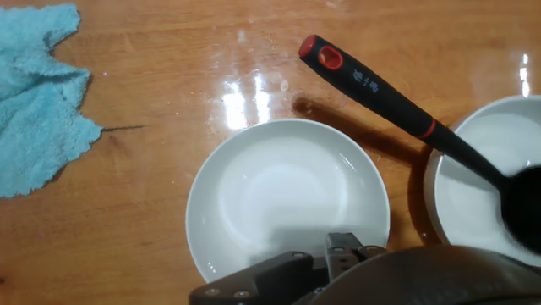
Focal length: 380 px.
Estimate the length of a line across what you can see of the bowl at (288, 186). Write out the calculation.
True size ≈ 17.8 cm
Edges: (186, 212), (378, 173)
Apparent size = √((378 − 186)² + (212 − 173)²) = 196 px
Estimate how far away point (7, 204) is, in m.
0.411
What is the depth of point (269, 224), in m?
0.414
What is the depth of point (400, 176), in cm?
43.2
